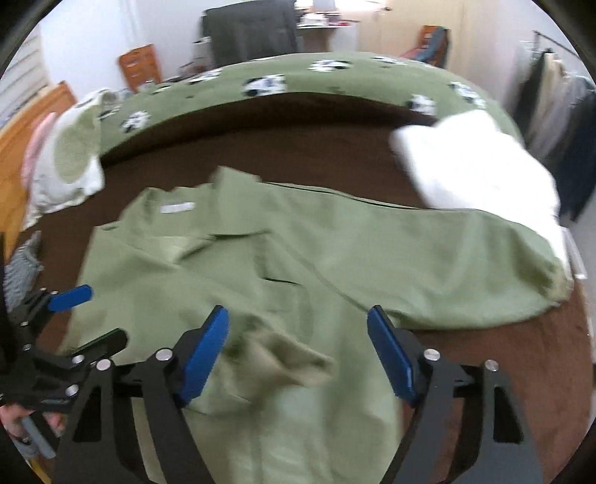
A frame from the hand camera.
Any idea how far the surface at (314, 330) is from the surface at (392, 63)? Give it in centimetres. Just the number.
72.4
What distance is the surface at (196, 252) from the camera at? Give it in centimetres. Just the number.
32.2
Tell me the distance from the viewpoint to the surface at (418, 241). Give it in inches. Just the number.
11.1
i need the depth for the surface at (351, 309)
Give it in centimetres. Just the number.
24.3
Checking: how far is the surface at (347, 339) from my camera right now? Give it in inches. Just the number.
8.9
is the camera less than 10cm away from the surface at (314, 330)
no
